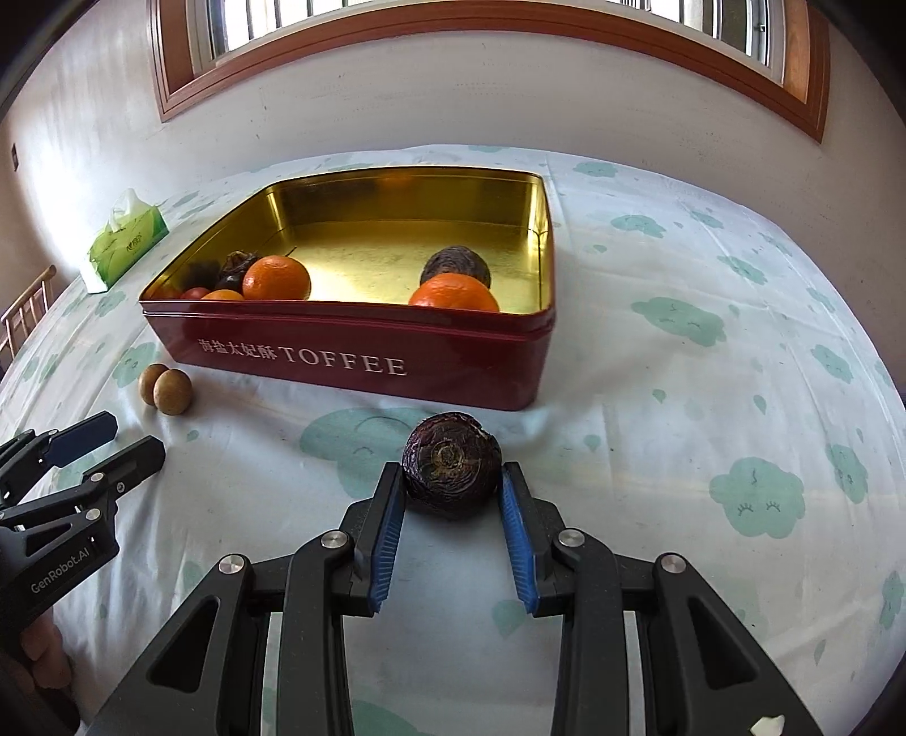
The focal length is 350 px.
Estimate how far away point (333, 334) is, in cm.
13.1
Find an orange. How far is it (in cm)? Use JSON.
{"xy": [275, 277], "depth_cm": 16.8}
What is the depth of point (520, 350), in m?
0.122
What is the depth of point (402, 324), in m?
0.122
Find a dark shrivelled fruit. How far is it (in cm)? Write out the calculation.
Location: (451, 461)
Opposite edges: (409, 437), (493, 491)
Size in pixels = √((493 − 409)² + (491 − 437)²) = 100 px
Real size ≈ 3.4 cm
Depth = focal length × real size ÷ size in pixels = 350 × 3.4 ÷ 100 = 11.9 cm
